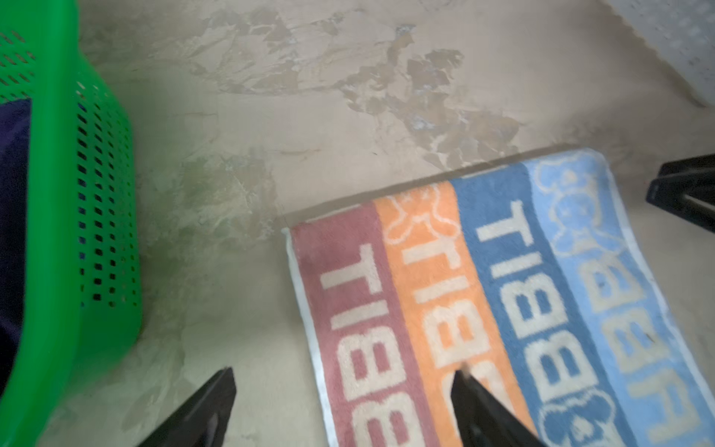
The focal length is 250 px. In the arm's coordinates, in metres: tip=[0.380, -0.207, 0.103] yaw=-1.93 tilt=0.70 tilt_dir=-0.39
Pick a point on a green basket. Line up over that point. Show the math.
Green basket: pixel (63, 342)
Going straight down, the gripper lands at: (337, 321)
Gap right in the image ≈ -0.099 m
Gap up in the image ≈ 0.007 m (as if seen from straight overhead; perspective puts the point's pixel below the landing spot)
Image right, in the arm's axes = (cos(yaw), sin(yaw)) = (cos(-1.93), sin(-1.93)) = (-0.352, -0.936)
Image up, in the arm's axes = (-sin(yaw), cos(yaw)) = (0.936, -0.352)
Move = gap right × image right + gap up × image up = -0.099 × (-0.352, -0.936) + 0.007 × (0.936, -0.352) = (0.041, 0.090) m
New position = tip + move = (0.380, -0.207) + (0.041, 0.090) = (0.421, -0.117) m
Distance to move = √(0.041² + 0.090²) = 0.099 m
Lined up to begin with (within 0.02 m)? 0.099 ≥ 0.02, so no
